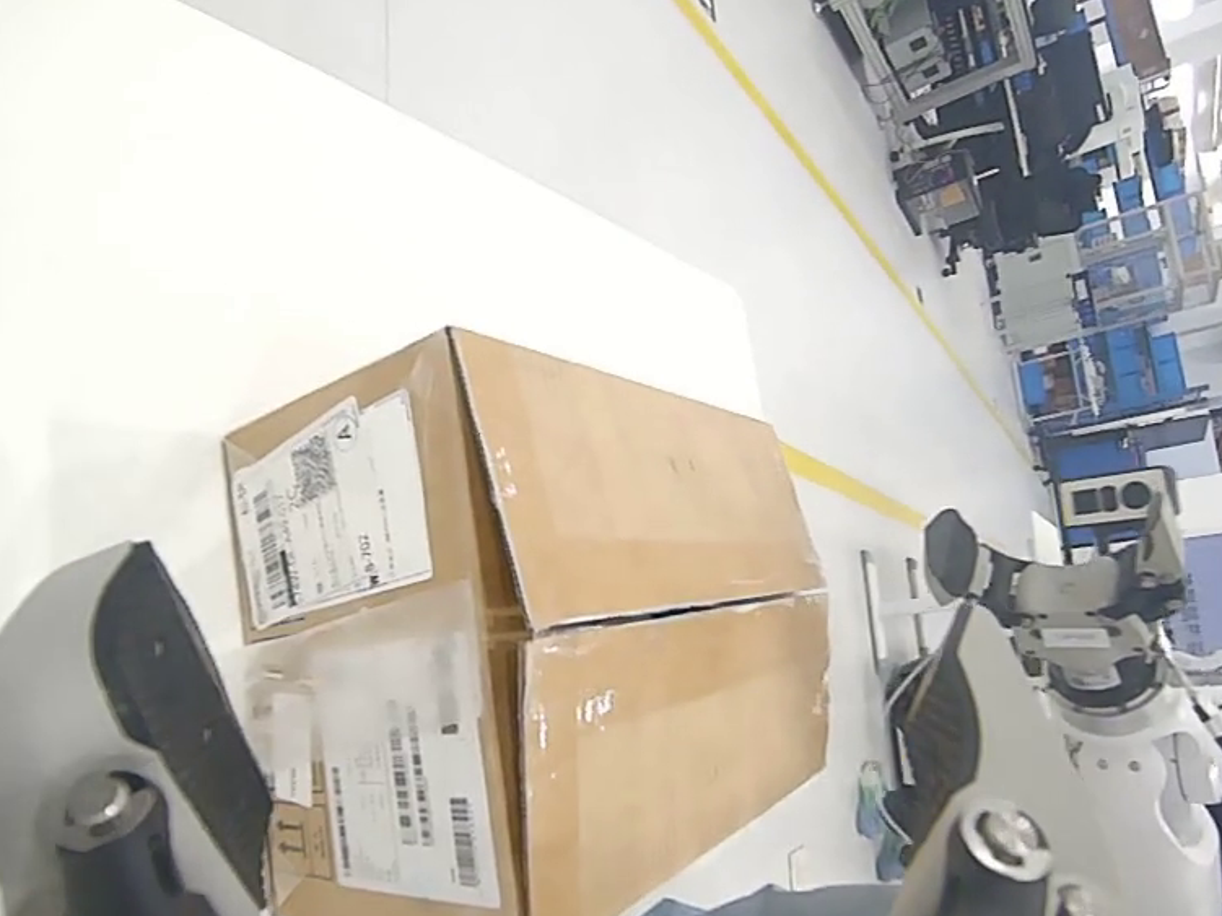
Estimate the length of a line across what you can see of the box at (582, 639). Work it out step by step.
Actual size ≈ 32.6 cm
Edges: (251, 671), (825, 616)
Size in the image = √((825 - 251)² + (671 - 616)²) = 577 px
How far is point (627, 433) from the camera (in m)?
0.36
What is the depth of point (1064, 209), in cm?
529.1
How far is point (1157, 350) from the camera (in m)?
6.05
